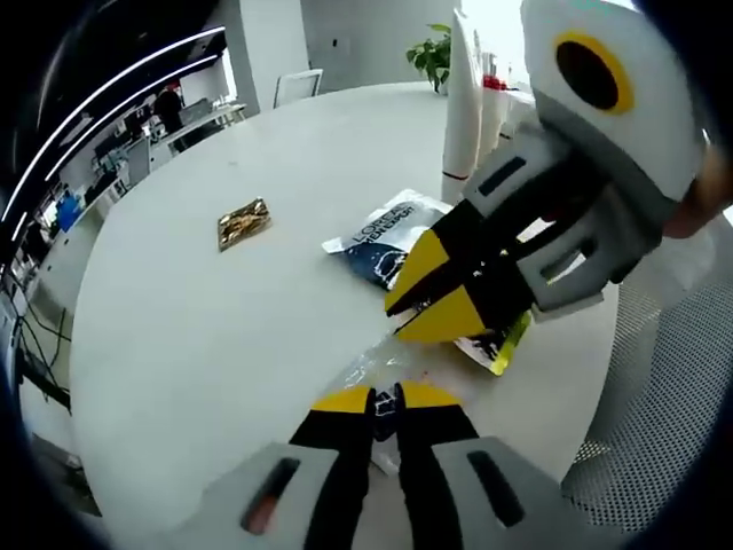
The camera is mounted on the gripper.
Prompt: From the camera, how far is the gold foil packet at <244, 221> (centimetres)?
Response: 23.6

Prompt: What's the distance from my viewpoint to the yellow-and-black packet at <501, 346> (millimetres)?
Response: 131

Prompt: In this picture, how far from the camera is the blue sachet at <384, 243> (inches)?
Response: 7.5

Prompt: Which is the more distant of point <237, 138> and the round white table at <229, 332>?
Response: point <237, 138>

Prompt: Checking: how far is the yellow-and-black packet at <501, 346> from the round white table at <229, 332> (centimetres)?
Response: 18.5

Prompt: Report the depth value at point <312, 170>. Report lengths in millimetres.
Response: 301

